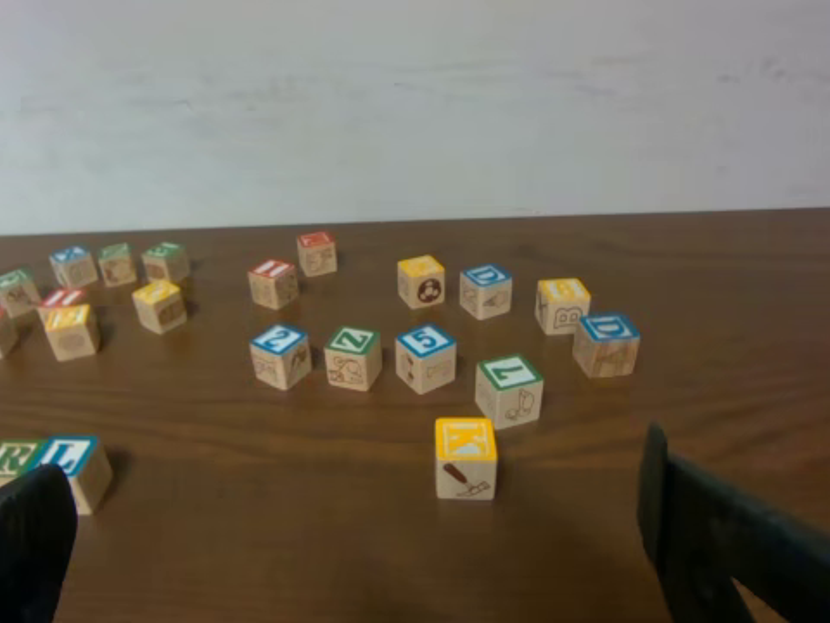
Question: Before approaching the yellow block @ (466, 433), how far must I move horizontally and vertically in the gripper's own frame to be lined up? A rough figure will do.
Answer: Right: 6cm, down: 11cm

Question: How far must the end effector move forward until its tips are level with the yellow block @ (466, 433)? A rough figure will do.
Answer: 17cm

